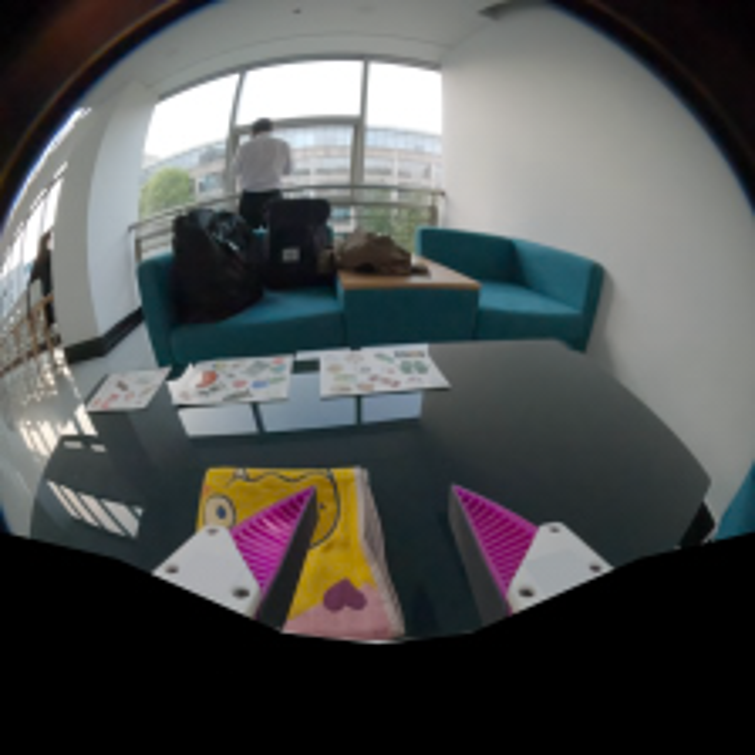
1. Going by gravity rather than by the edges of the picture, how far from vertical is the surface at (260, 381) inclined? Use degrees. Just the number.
90
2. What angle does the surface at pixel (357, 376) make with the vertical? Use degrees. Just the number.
90
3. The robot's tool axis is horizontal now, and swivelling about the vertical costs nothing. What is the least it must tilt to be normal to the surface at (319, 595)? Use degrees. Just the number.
80
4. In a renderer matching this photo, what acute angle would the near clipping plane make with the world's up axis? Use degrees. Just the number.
31
